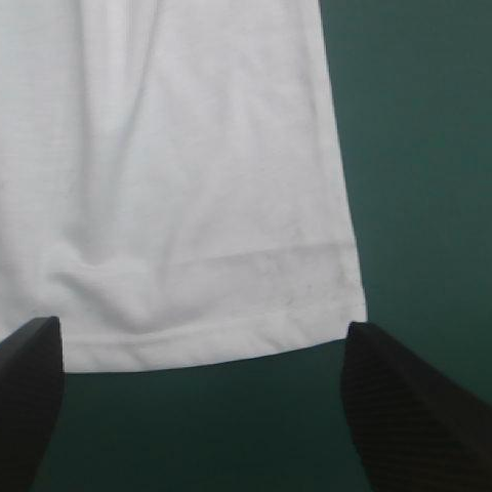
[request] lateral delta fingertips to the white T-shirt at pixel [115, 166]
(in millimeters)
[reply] My estimate is 44 millimeters left.
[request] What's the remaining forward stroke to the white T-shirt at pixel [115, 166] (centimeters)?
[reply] Still 14.7 centimeters.
